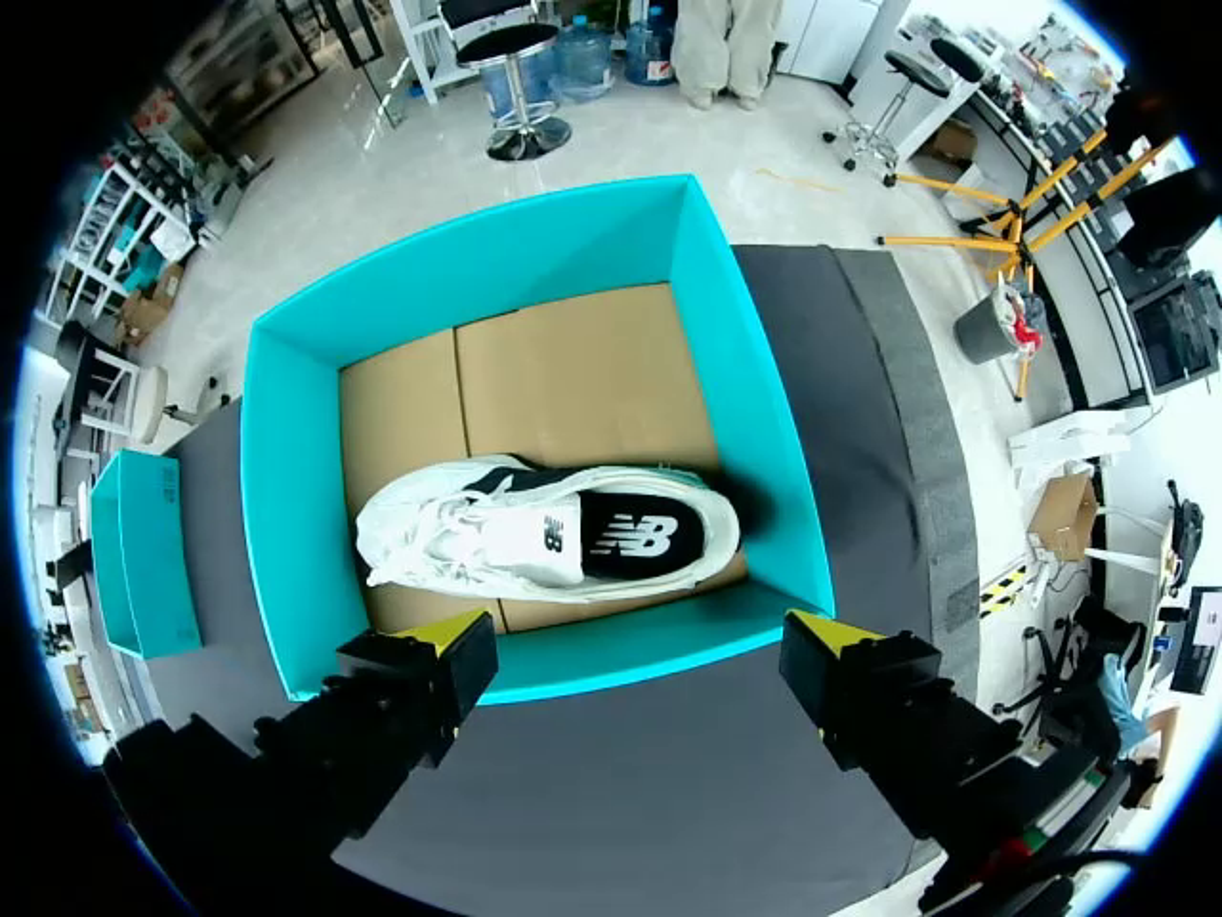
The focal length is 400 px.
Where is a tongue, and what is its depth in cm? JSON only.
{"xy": [531, 543], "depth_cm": 22.8}
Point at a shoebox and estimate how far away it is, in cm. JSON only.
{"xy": [575, 325], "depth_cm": 34.2}
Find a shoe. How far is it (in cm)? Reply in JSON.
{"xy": [493, 526], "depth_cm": 23.2}
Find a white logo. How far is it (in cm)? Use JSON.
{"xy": [638, 539], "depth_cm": 27.8}
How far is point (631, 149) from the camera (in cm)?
129.6
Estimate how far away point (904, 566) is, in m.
0.339
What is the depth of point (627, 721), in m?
0.311
